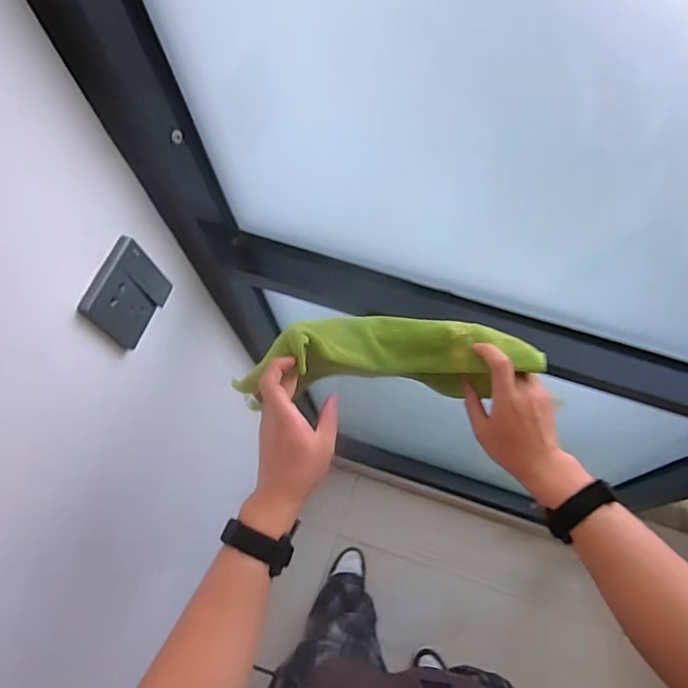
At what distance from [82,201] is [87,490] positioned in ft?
1.024

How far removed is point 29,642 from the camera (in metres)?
0.516

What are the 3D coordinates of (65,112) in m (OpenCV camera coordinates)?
(-0.258, -0.217, 0.503)

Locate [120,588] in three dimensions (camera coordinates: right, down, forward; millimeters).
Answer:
(-260, 290, 605)

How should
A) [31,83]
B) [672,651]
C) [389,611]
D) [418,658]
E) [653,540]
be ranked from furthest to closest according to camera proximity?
[389,611] → [418,658] → [31,83] → [653,540] → [672,651]

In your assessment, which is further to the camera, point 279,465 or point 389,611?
point 389,611

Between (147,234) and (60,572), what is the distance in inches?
15.07

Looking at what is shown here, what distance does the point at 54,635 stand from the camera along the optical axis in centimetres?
53.8

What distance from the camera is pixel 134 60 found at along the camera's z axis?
0.416m

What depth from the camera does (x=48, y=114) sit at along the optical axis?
489mm

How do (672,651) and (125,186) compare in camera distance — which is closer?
(672,651)

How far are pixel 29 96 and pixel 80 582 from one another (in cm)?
48.7

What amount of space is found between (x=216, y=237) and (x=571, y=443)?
2.593 feet

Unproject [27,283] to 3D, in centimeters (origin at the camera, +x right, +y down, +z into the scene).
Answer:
(-29.7, -5.6, 50.5)

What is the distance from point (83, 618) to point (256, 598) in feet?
0.870

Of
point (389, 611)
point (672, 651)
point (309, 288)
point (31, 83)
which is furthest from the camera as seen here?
point (389, 611)

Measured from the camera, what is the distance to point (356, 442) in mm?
1391

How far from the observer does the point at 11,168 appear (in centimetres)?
47.1

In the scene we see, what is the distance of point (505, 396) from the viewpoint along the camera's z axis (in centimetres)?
45.3

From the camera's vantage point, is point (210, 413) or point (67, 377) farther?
point (210, 413)

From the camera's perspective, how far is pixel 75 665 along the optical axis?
55.1cm

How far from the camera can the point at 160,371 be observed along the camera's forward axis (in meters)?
0.660

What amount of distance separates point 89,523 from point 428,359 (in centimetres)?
42.1
